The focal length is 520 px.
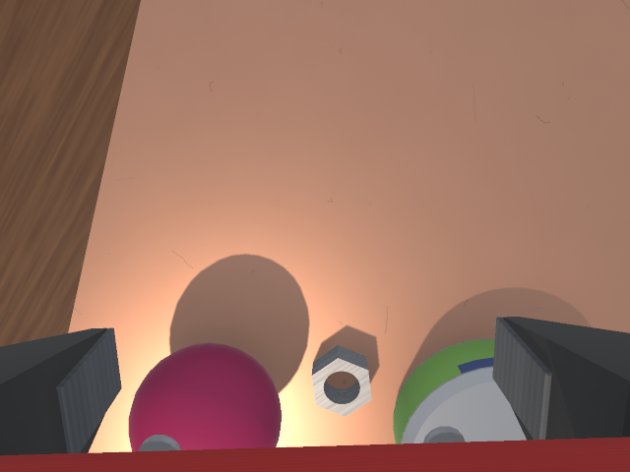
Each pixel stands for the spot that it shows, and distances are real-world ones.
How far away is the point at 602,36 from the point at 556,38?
18 mm

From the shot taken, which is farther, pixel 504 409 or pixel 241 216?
pixel 241 216

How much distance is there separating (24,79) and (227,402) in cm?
16.2

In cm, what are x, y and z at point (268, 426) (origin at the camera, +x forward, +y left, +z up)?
(20.8, 1.9, -7.5)

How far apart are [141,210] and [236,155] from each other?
1.99 inches

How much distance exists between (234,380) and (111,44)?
14.8 cm

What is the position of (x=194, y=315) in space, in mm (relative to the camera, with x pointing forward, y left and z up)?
(247, 57, -37)

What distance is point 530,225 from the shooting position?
0.231 meters

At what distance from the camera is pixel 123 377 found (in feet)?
0.839

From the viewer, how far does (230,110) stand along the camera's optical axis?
22.4cm

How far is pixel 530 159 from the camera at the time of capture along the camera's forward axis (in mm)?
224

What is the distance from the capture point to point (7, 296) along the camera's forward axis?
0.249 meters

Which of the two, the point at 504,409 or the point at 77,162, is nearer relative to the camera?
the point at 504,409

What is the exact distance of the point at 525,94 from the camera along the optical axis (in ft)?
0.716

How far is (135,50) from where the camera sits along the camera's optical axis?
22.0 cm

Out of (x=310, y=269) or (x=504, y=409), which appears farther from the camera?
(x=310, y=269)

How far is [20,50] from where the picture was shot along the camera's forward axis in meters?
0.223
